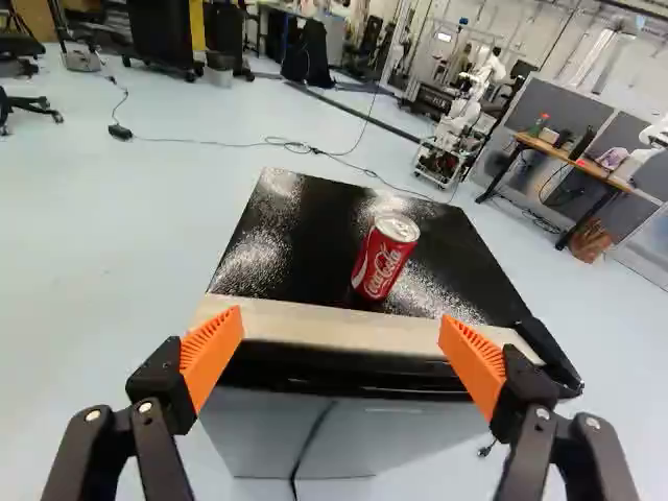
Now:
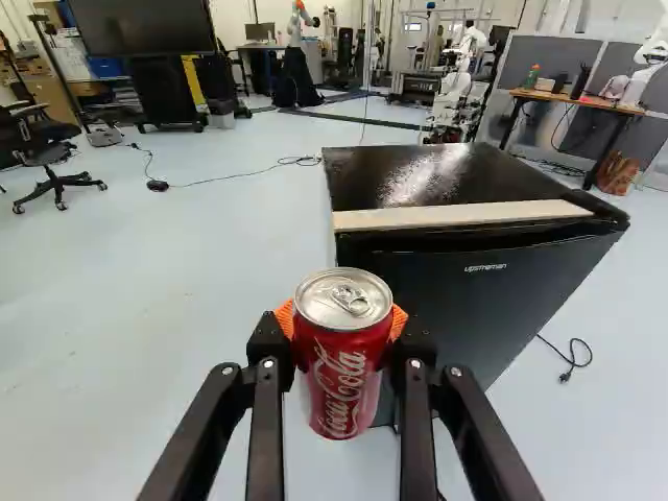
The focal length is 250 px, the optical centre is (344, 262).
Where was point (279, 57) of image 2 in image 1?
[299, 26]
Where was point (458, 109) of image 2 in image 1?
[461, 136]
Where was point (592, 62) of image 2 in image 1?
[598, 127]
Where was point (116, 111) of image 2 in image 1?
[104, 35]
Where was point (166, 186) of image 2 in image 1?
[129, 135]
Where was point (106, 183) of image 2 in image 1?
[64, 115]
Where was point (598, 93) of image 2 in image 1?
[595, 159]
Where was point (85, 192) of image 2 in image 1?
[35, 120]
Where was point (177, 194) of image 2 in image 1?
[140, 147]
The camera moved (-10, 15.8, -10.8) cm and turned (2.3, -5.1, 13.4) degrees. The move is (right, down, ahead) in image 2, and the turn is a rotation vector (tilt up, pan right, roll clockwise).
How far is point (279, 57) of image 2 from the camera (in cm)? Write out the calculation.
Match in image 1: (299, 26)
Lens distortion: small
With the camera's turn undone = (299, 26) rotated by (-2.3, 5.1, -13.4) degrees = (273, 62)
Shift in x = 273 - 279 = -6 px, too small to triangulate
Estimated depth ≈ 540.3 cm
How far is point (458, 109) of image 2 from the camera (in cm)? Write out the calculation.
Match in image 1: (461, 136)
Lens distortion: small
With the camera's turn undone = (461, 136) rotated by (-2.3, 5.1, -13.4) degrees = (454, 117)
Shift in y = 117 - 109 = 8 px, too small to triangulate
Estimated depth ≈ 264.7 cm
